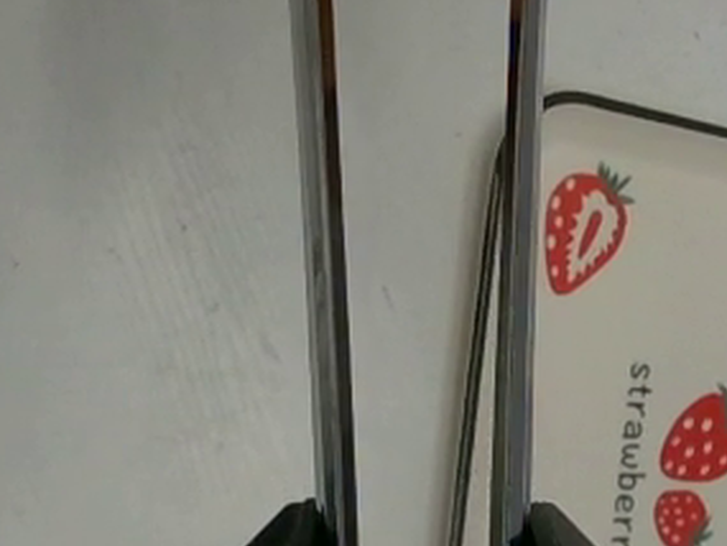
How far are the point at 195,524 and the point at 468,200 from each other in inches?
7.38

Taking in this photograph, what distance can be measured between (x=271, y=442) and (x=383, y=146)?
0.452 feet

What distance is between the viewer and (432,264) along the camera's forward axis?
456 millimetres

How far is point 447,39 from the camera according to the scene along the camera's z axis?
0.461 meters

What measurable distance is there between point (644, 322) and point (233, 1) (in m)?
0.246

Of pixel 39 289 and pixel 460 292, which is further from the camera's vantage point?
pixel 460 292

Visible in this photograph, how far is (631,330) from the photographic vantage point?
0.492 meters

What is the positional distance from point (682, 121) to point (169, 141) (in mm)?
253

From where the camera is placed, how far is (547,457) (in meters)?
0.475

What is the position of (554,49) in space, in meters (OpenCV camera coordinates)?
(0.091, -0.105, 0.481)

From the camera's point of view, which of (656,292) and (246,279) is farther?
(656,292)

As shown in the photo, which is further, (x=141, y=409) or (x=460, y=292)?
(x=460, y=292)

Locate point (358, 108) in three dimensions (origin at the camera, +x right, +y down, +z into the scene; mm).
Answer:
(-2, -71, 445)

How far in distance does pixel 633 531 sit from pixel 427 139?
22.2cm

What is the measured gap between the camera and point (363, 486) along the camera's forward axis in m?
0.444

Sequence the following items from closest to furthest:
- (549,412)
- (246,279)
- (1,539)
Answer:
(1,539) < (246,279) < (549,412)

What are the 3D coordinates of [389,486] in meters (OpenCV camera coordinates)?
(0.012, 0.096, 0.447)

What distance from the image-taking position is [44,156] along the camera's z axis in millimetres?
398

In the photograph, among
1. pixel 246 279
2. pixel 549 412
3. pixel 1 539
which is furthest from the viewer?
pixel 549 412

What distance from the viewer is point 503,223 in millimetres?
445

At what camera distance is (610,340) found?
0.488m

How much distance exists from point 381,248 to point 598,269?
0.113 meters

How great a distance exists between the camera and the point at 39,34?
398 millimetres
